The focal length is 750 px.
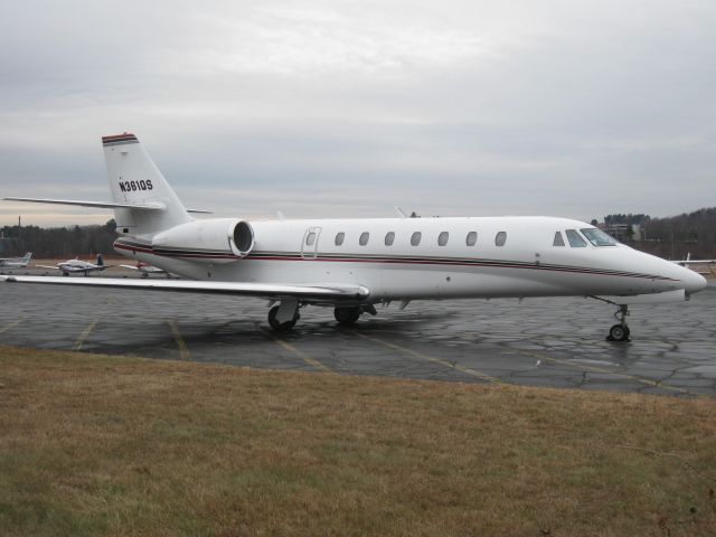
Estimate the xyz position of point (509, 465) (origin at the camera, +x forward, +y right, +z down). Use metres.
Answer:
(5.54, 1.12, 1.45)

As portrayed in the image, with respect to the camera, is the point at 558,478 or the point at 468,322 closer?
the point at 558,478

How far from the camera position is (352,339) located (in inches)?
627

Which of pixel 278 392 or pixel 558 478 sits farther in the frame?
pixel 278 392

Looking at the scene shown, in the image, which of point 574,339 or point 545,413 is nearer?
point 545,413

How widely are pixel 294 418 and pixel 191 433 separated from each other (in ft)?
3.36

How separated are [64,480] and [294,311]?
479 inches

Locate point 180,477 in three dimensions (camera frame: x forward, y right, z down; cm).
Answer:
(523, -123, 145)

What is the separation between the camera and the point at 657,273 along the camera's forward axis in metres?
14.2

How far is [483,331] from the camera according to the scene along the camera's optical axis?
1697 cm

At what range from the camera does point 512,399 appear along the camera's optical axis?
7.93 meters

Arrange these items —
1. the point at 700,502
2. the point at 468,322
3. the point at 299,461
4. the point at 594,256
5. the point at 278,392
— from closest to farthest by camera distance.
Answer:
the point at 700,502, the point at 299,461, the point at 278,392, the point at 594,256, the point at 468,322

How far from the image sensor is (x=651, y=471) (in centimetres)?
536

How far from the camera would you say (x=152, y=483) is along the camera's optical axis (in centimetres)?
509

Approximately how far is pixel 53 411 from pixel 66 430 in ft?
2.82

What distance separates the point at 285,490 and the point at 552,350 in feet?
30.6

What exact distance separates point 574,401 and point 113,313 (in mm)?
18317

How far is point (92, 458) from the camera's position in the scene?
18.6 feet

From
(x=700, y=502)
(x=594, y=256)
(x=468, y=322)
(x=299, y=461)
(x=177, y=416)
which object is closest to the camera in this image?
(x=700, y=502)

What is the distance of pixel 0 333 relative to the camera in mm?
16812

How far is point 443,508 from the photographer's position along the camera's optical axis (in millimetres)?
4672

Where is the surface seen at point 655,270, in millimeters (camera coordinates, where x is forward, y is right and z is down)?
(14258, 5629, 32)

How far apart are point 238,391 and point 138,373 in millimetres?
2088
